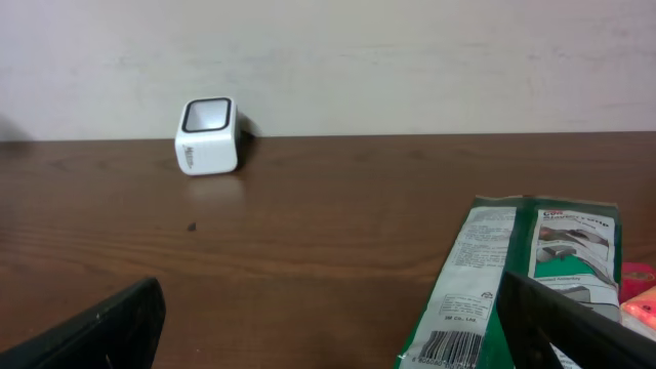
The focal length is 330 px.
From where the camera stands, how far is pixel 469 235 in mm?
337

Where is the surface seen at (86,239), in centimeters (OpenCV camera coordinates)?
(-28.4, 6.7, 39.3)

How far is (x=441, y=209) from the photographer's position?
40.4 cm

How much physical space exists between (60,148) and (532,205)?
795 millimetres

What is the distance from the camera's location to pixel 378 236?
36.9 centimetres

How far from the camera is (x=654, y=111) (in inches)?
21.92

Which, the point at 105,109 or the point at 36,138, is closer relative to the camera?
the point at 105,109

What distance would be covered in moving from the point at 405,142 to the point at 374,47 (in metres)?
0.165

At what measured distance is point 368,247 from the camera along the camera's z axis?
13.93 inches

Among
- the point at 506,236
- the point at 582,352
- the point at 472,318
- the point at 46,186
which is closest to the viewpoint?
the point at 582,352

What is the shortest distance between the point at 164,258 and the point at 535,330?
35.7 cm

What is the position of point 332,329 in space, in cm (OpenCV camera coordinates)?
(0.6, 12.1, 27.3)

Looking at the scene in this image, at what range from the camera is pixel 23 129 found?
671 millimetres

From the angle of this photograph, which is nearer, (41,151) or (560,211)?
(560,211)

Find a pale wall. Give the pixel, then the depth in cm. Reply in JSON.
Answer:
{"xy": [410, 51], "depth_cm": 53.9}

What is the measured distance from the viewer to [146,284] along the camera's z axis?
0.087 m

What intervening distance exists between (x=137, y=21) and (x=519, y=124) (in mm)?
676

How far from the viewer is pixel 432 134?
59.8 cm

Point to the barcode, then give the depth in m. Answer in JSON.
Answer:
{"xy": [451, 352], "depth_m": 0.217}
